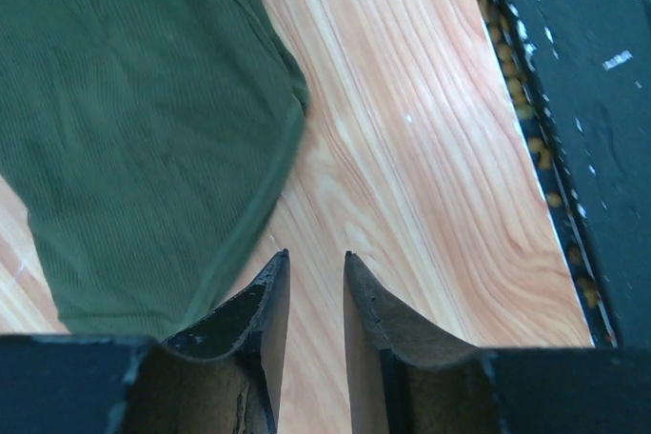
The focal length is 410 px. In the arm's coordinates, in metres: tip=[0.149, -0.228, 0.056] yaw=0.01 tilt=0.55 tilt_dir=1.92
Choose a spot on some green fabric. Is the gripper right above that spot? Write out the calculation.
Green fabric: at (135, 77)
Spot straight below the gripper: (336, 216)
Error right in the picture ~ -0.086 m
Error up in the picture ~ 0.059 m
Picture right, in the arm's axes = (cos(yaw), sin(yaw)) = (cos(0.01), sin(0.01)) = (1.000, 0.010)
Picture up, in the arm's axes = (-sin(yaw), cos(yaw)) = (-0.010, 1.000)
Move = error right * picture right + error up * picture up = -0.086 * (1.000, 0.010) + 0.059 * (-0.010, 1.000) = (-0.087, 0.058) m
New position = tip + move = (0.149, -0.228) + (-0.087, 0.058) = (0.062, -0.170) m
Length of the move = sqrt((-0.087)**2 + 0.058**2) = 0.105 m
Lined up (within 0.02 m)? 0.105 >= 0.02, so no
